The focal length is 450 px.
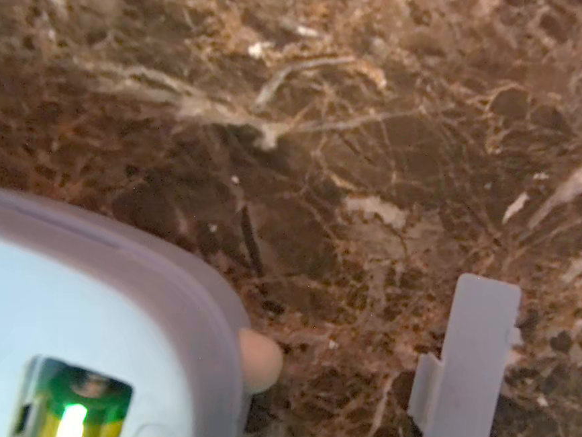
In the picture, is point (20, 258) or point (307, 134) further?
point (307, 134)

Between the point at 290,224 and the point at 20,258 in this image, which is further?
the point at 290,224

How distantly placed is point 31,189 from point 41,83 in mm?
24

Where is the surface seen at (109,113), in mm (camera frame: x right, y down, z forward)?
(-41, -23, 124)

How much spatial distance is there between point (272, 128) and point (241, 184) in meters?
0.015

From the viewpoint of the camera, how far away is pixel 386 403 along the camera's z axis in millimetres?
111

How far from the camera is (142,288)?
0.089 metres

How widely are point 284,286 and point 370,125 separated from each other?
0.141 feet

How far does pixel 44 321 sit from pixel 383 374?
0.234ft

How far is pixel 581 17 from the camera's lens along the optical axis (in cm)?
10.2

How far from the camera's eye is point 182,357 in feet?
0.280

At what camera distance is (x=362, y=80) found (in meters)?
0.113

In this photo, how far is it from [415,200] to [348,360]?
0.042 metres

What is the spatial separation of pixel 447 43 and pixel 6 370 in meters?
0.110

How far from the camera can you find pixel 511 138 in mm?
105

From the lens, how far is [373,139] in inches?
4.41

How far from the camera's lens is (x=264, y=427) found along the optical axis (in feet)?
0.384

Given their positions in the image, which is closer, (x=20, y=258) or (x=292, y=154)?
(x=20, y=258)

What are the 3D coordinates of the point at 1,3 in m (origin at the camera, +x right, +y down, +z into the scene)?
(-0.065, -0.047, 0.129)

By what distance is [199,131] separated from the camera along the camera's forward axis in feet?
0.394

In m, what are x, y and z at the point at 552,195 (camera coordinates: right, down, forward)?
(0.066, -0.006, 0.103)
